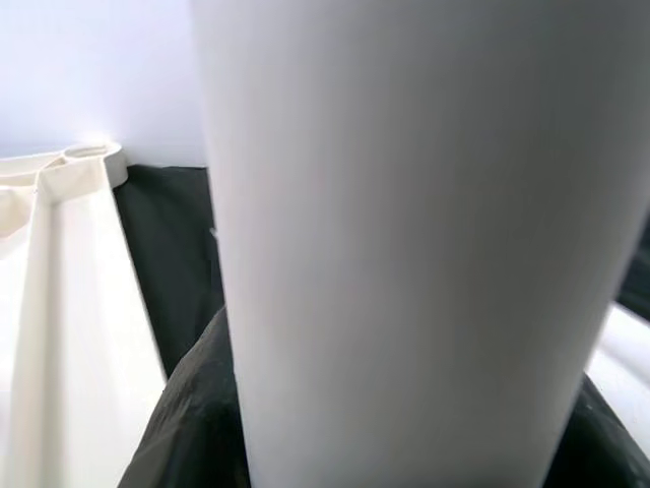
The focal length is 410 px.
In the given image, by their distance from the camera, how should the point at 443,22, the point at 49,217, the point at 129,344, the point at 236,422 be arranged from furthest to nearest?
the point at 49,217 > the point at 129,344 > the point at 236,422 > the point at 443,22

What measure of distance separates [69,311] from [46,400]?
0.222 feet

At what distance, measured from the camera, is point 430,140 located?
0.139 feet

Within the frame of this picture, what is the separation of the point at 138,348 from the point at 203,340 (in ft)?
0.612

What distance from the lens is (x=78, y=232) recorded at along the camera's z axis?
334 mm

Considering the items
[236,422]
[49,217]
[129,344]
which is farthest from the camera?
[49,217]

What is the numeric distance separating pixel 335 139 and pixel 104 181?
0.433 m

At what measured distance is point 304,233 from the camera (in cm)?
4.8

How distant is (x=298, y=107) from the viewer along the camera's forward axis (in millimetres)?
44

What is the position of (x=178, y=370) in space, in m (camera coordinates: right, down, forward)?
(-0.024, 0.022, 0.068)

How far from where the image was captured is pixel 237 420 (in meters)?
0.061

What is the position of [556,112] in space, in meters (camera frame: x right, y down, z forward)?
(0.023, -0.013, 0.041)

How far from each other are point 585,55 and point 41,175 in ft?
1.531

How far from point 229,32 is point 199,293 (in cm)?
25.3

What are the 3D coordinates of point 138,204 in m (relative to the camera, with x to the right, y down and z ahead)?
(-0.180, -0.033, 0.400)

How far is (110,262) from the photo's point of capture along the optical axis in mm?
302

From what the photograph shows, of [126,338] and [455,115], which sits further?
[126,338]

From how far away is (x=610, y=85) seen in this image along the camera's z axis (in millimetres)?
42

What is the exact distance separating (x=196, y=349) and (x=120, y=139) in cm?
39.9

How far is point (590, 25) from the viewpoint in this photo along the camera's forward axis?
0.130ft

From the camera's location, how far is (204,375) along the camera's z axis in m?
0.062

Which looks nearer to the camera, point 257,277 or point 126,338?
point 257,277

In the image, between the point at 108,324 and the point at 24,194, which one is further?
the point at 24,194
